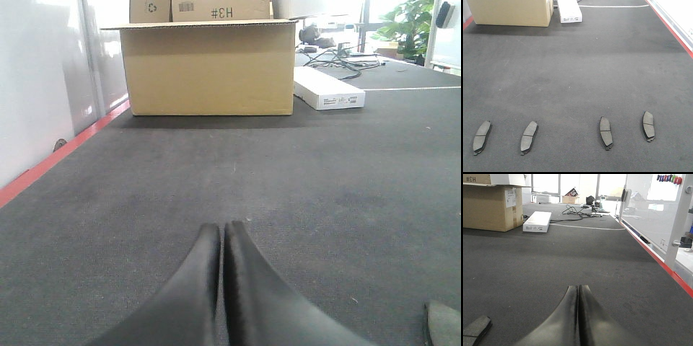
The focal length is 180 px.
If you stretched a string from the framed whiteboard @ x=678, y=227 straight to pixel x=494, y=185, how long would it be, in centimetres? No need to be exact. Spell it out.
Eighty-four centimetres
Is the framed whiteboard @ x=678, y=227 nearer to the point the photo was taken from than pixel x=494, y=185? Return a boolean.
True
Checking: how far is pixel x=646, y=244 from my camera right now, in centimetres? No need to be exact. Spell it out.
Ninety-nine centimetres
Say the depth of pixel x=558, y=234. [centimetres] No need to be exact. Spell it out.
One hundred eight centimetres
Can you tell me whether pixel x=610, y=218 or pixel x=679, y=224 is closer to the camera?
Pixel x=679, y=224
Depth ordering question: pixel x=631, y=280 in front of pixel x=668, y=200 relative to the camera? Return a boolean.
True
